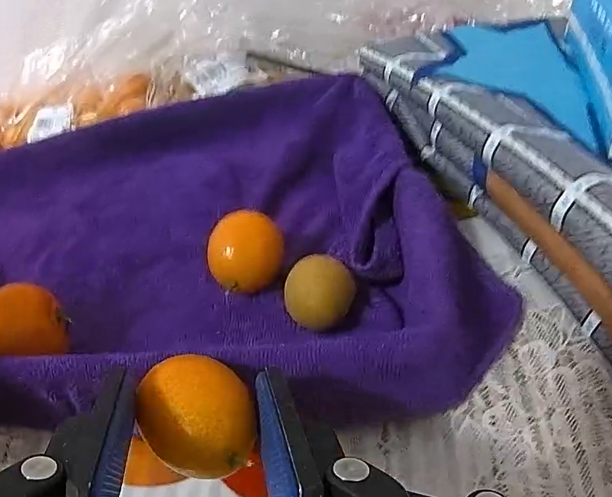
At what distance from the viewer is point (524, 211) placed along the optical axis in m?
0.179

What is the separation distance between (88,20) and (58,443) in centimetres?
43.0

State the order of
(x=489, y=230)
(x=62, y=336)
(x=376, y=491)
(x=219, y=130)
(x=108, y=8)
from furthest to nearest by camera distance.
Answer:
(x=108, y=8), (x=219, y=130), (x=489, y=230), (x=62, y=336), (x=376, y=491)

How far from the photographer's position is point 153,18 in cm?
36.9

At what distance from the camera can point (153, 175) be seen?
29.5 centimetres

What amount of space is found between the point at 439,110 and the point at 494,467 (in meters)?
0.156

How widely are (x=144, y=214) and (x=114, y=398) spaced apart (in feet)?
0.601

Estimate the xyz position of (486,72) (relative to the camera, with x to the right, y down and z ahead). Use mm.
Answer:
(107, -98, 242)

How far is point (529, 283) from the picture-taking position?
18.8 centimetres

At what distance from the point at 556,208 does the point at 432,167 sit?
9.4 cm

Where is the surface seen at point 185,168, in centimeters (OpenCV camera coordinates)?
(-7.6, -5.2, 29.0)

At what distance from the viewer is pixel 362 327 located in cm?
17.4

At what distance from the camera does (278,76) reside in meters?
0.324

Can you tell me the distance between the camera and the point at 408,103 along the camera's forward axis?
9.55 inches

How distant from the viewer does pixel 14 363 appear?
0.143m

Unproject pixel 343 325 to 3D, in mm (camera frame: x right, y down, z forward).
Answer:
(15, 29, 176)

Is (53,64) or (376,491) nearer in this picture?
(376,491)

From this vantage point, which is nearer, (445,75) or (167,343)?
(167,343)

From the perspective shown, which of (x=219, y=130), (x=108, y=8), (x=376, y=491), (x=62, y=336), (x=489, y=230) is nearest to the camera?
(x=376, y=491)

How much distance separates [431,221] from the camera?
173 millimetres

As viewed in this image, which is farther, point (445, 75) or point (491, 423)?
point (445, 75)

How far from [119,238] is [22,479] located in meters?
0.199

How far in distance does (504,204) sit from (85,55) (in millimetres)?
379
